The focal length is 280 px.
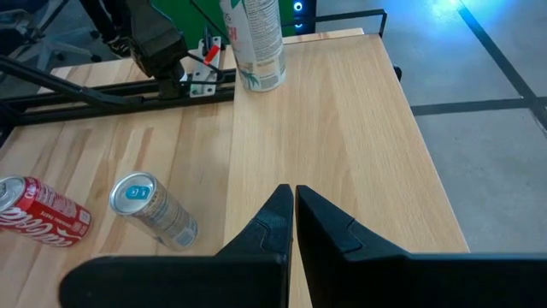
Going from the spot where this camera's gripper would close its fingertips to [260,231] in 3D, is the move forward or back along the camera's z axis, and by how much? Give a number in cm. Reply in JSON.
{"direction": "back", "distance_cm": 4.1}

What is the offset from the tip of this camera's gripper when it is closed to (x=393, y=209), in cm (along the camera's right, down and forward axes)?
(9.4, 3.1, 12.9)

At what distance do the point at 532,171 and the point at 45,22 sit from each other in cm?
343.8

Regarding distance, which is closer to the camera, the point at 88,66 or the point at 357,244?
the point at 357,244

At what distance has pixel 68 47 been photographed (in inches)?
83.22

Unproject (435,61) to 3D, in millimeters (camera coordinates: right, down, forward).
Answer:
(1016, -562, 1720)

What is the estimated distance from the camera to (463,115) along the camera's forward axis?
1447mm

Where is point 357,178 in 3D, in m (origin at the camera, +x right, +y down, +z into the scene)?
(0.080, 0.025, 0.260)

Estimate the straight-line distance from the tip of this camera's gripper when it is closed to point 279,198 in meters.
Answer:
0.020

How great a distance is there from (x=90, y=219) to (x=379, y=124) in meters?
0.441

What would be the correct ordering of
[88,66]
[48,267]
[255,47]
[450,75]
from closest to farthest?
[255,47], [48,267], [88,66], [450,75]

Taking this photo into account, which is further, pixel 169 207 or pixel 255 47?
pixel 169 207

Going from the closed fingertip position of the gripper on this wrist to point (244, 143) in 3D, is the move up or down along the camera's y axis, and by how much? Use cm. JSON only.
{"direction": "up", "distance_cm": 2.8}

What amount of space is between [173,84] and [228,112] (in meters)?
0.114

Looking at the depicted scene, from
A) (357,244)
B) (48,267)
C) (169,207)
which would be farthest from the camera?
(48,267)

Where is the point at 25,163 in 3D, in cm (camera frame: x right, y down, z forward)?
(-47.1, 2.3, 52.6)

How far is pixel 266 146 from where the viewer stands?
0.967 feet

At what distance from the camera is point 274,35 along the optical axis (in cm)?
29.1

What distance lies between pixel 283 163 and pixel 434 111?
1498 mm

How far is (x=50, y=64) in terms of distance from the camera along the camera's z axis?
6.951ft

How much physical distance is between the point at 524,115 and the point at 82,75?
6.216 feet

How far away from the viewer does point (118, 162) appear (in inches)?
19.66

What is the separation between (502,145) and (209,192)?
58.62 inches

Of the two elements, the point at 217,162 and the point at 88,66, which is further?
the point at 88,66

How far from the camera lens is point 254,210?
0.255 metres

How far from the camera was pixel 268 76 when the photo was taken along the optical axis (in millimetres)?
330

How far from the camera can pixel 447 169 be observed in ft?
4.192
